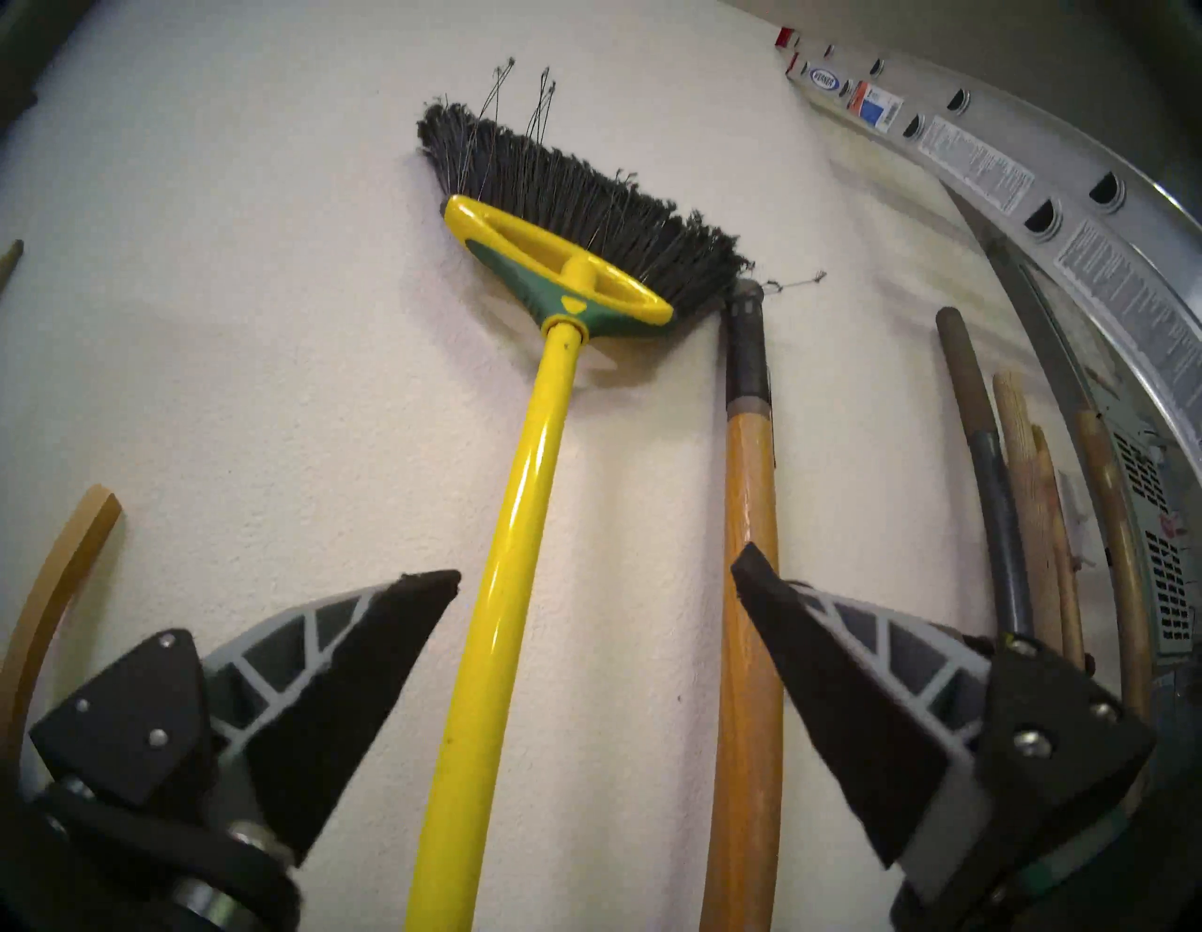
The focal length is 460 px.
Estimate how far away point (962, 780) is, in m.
0.05
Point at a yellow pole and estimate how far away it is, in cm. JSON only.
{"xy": [457, 810], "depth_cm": 14.9}
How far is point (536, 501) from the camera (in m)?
0.24
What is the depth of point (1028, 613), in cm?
29.6
